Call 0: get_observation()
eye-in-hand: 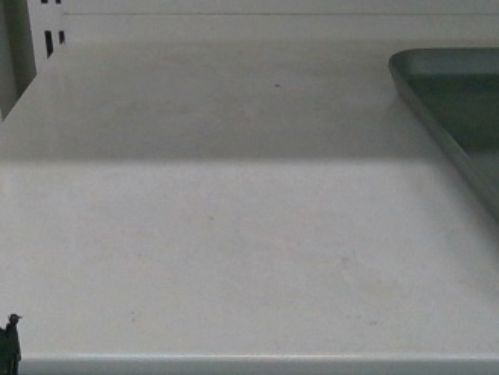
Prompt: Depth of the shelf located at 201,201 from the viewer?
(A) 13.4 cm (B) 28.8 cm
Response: B

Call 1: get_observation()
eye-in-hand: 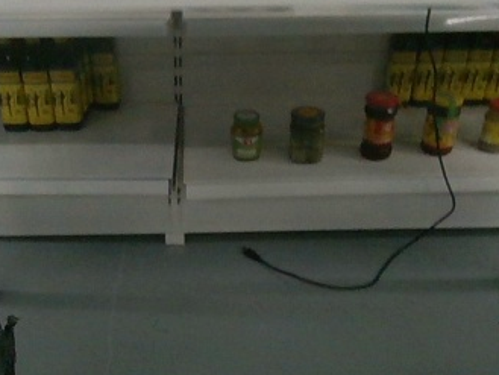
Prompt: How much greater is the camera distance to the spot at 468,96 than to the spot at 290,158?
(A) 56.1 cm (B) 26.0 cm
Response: B

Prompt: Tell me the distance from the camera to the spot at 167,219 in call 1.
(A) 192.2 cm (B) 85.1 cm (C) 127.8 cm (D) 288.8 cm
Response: C

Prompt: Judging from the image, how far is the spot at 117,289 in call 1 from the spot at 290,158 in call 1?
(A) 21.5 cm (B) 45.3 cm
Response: B

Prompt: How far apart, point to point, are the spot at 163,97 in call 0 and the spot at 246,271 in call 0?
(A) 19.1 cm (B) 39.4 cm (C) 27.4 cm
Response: A

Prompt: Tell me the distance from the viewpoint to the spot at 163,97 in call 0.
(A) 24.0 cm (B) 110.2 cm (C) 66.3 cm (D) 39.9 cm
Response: D

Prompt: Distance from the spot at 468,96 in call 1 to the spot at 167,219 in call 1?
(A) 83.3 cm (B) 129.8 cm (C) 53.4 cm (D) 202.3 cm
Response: A

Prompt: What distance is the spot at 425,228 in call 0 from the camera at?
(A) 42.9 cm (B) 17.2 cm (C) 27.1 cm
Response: C

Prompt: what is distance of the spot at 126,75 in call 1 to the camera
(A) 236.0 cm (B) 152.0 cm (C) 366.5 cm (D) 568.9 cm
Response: B

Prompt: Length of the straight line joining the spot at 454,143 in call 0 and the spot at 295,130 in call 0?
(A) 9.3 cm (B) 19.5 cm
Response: A

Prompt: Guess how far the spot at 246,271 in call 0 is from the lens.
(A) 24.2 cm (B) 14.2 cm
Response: A

